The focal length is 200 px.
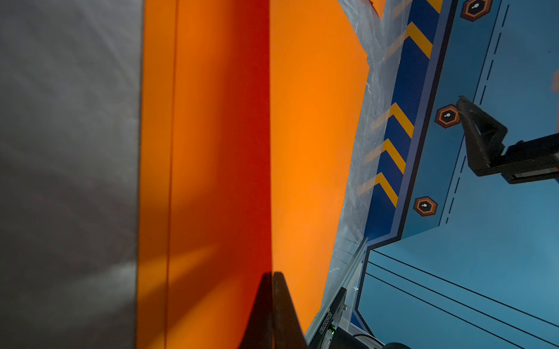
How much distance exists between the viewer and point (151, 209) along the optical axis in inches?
2.55

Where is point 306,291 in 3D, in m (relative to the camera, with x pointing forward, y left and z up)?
(0.212, -0.028, -0.115)

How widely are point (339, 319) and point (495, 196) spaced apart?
394 millimetres

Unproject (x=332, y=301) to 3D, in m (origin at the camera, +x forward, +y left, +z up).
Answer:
(0.348, -0.091, -0.204)

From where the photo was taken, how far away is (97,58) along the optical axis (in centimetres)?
4.7

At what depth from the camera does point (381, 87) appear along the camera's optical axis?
0.315 metres

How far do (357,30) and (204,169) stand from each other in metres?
0.188

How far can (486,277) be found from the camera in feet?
1.462

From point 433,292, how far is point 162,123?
0.670 meters

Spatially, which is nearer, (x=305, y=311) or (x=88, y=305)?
(x=88, y=305)

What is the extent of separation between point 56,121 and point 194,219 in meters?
0.048

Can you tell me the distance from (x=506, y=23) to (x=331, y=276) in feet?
1.784

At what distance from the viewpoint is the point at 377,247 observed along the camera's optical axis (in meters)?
0.565

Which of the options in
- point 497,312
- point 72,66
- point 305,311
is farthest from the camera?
point 497,312

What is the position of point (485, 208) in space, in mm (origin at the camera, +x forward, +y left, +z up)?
(432, -433, -66)

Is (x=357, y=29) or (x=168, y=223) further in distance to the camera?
(x=357, y=29)

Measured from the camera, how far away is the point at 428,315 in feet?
1.696

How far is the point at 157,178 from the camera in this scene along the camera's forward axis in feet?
0.210

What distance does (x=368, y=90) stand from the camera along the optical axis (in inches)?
10.07

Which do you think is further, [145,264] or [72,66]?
[145,264]

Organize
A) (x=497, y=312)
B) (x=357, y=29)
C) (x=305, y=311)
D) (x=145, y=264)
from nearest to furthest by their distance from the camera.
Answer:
(x=145, y=264) < (x=357, y=29) < (x=305, y=311) < (x=497, y=312)

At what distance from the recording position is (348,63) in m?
0.173
